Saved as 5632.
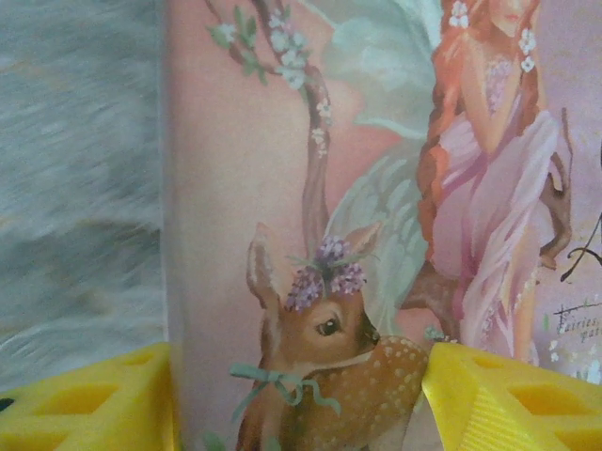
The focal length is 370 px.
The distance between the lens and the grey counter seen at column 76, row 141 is 12 cm.
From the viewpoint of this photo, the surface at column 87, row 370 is 8 cm away.
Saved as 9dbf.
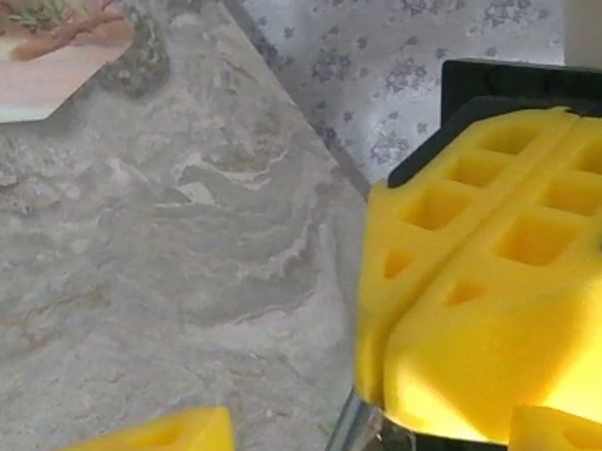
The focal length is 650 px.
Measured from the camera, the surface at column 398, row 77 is 71 cm away.
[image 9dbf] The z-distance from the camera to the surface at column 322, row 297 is 57 cm.
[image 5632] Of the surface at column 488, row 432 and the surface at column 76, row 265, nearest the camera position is the surface at column 488, row 432.
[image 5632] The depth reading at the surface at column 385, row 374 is 8 cm.
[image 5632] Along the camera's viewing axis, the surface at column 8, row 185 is 12 cm out.
